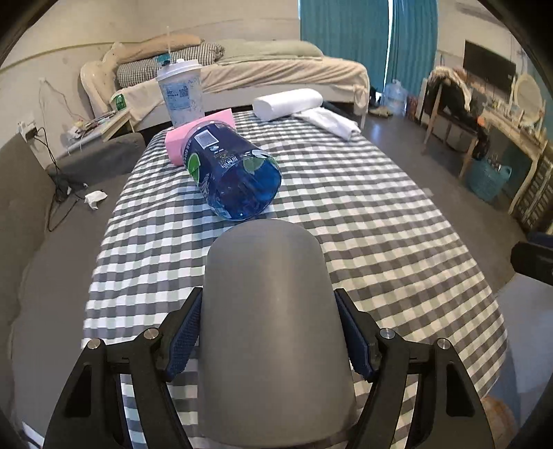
For this image, determine the depth of the point at x=239, y=308. Answer in m. In this image, the depth of the point at x=239, y=308 is roughly 0.082 m.
I'd like the distance from the camera to the point at x=397, y=159. Answer in m. The depth of the point at x=397, y=159 is 1.253 m.
which is deeper the point at x=182, y=148 or the point at x=318, y=370 Between the point at x=182, y=148 and the point at x=318, y=370, the object deeper in the scene is the point at x=182, y=148.
Compared with the point at x=181, y=70, is the point at x=245, y=366 closer to the camera? Answer yes or no. Yes.
What's the camera depth reading for the point at x=221, y=107 in m? The picture puts the point at x=221, y=107 at a depth of 1.280 m.
